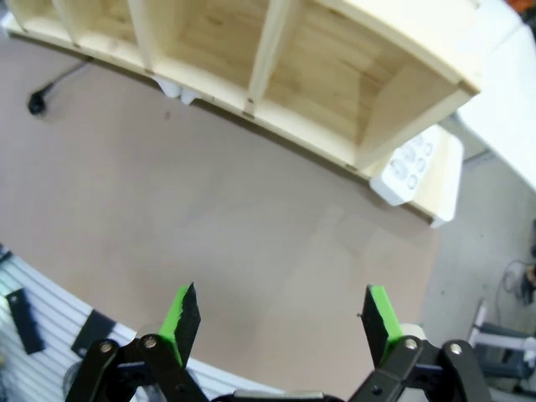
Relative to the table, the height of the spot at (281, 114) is 3 inches.
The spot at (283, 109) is 3 inches above the table.
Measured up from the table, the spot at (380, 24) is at 13 inches.
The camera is 20 inches above the table.
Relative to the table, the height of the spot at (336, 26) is 6 inches.
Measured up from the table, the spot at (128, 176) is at 0 inches.
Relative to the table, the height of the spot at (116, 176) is 0 inches.
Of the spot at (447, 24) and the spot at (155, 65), the spot at (155, 65) is lower.
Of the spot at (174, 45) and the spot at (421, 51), the spot at (421, 51) is higher.
